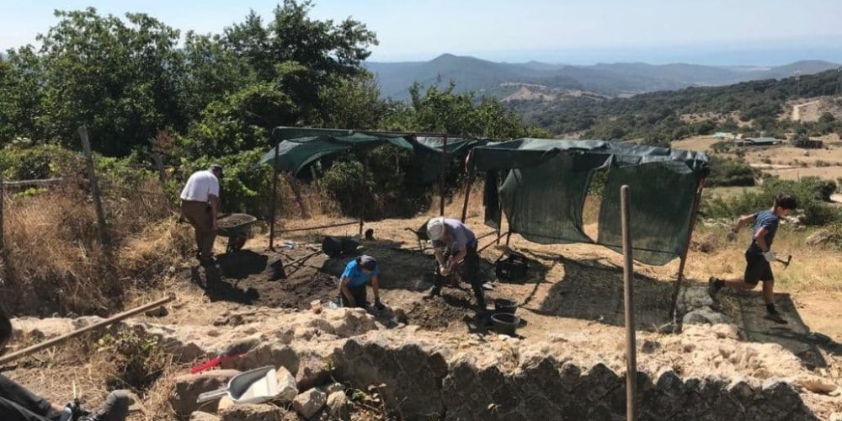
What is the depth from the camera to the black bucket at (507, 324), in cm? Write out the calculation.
Edge pixels: (490, 321), (520, 321)
Physical size parallel to the image plane ≈ 34.4 cm
Size in the image = 520 - 490 = 30 px
Focal length ≈ 570 px
Distance from the camera = focal length * physical size / size in the image = 570 * 34.4 / 30 = 653.6 cm
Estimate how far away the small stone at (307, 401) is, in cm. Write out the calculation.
Edge pixels: (297, 414), (322, 390)
Physical size parallel to the image plane ≈ 27.0 cm
Size in the image = sqrt((322 - 297)^2 + (414 - 390)^2) = 35 px
Distance from the camera = focal length * physical size / size in the image = 570 * 27.0 / 35 = 439.7 cm
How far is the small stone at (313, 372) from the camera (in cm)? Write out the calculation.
Edge pixels: (295, 374), (331, 374)
Physical size parallel to the image plane ≈ 30.8 cm
Size in the image = 331 - 295 = 36 px
Distance from the camera = focal length * physical size / size in the image = 570 * 30.8 / 36 = 487.7 cm
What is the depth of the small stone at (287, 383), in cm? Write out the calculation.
Edge pixels: (284, 367), (285, 401)
Physical size parallel to the image plane ≈ 27.8 cm
Size in the image = sqrt((285 - 284)^2 + (401 - 367)^2) = 34 px
Distance from the camera = focal length * physical size / size in the image = 570 * 27.8 / 34 = 466.1 cm
